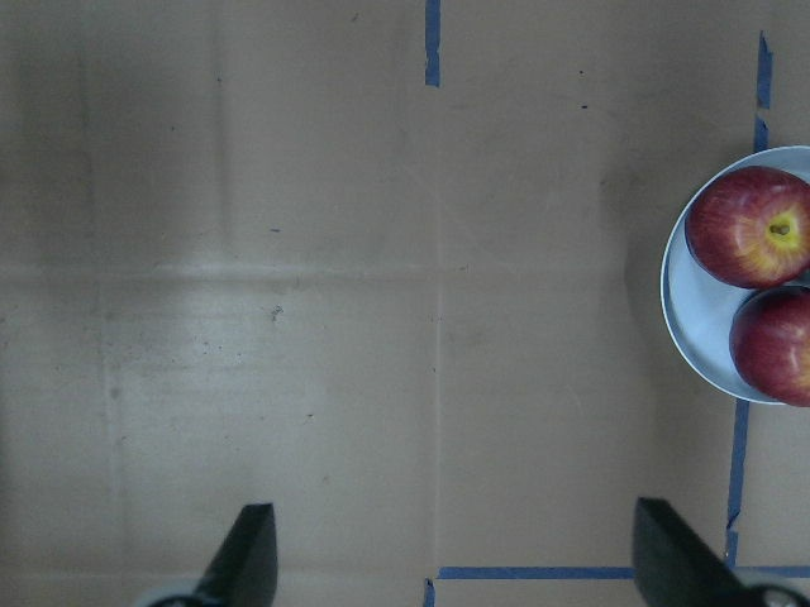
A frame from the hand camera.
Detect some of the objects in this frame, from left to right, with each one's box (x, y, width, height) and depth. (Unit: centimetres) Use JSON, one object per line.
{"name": "white bowl", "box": [661, 145, 149, 260], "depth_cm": 42.7}
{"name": "red apple", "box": [685, 166, 125, 122], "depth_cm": 35.8}
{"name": "red apple", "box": [730, 286, 80, 121], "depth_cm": 38.3}

